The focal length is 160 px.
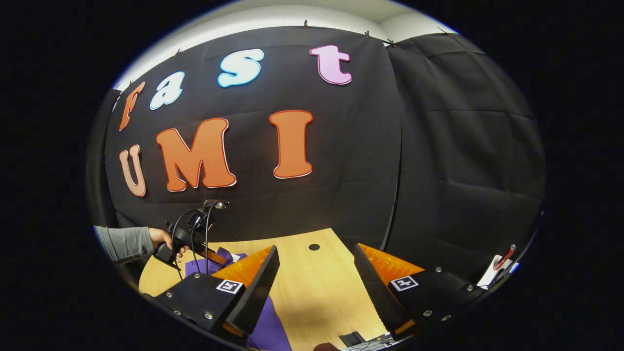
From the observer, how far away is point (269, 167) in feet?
1.982

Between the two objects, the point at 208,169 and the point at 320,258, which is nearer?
the point at 208,169

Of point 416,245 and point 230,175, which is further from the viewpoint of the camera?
point 416,245

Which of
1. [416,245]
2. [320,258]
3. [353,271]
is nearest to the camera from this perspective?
[353,271]

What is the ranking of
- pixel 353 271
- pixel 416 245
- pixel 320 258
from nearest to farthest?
pixel 353 271, pixel 320 258, pixel 416 245

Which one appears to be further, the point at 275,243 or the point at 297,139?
the point at 275,243

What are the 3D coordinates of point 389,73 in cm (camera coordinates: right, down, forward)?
(41.6, -66.0, 58.7)

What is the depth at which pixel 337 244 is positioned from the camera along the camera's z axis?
0.700 metres

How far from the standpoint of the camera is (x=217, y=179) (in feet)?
1.793

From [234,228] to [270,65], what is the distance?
0.857m

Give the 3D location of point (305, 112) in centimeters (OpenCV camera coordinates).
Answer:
(-2.8, -29.6, 55.9)

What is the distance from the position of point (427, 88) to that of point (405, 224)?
2.693 feet

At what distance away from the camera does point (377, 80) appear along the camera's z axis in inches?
23.08

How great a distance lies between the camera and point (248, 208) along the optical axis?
65.0cm

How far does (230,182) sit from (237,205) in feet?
0.422

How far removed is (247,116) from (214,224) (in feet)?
1.925

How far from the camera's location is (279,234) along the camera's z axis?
30.37 inches

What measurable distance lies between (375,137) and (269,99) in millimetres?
504

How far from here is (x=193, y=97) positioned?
1.321 ft

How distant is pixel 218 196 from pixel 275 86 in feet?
1.835

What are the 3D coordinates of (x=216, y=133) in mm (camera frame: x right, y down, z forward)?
(-359, -195, 482)

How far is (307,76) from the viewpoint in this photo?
506mm

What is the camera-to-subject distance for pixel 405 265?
3.44 inches
